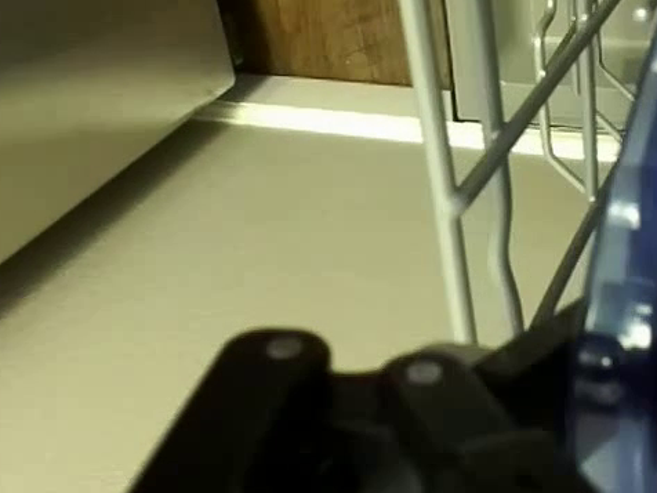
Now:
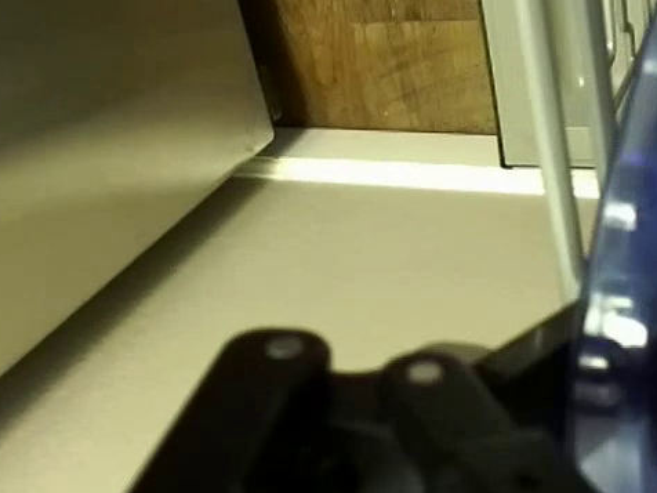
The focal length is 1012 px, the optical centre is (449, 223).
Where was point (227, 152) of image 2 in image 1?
[187, 96]
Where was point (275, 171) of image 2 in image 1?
[235, 116]
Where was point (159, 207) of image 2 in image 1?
[117, 146]
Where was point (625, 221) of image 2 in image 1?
moved
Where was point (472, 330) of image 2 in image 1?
[417, 277]
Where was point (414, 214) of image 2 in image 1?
[369, 164]
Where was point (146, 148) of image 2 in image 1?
[106, 86]
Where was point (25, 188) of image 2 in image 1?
out of view
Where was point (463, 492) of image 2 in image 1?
on the gripper
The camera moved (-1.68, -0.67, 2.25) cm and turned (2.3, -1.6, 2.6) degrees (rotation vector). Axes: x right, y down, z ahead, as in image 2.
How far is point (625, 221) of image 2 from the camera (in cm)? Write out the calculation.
Same point in image 1: it moved, so can't triangulate
Depth by eye ≈ 14.0 cm
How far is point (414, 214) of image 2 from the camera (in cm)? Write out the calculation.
Same point in image 1: (369, 164)
Lens distortion: small
With the camera's turn undone = (369, 164) rotated by (-2.3, 1.6, -2.6) degrees = (396, 208)
Disparity in x = 396 − 414 = -18 px
Pixels from centre = 396 − 449 = -53 px
Depth = (focal length × move right − pixels from centre × move ahead) / disparity = (1012 × (-1.68) − (-53) × 2.25) / (-18) = (-1700.16 − (-119.25)) / (-18) = -1580.91 / (-18) = 87.8 cm
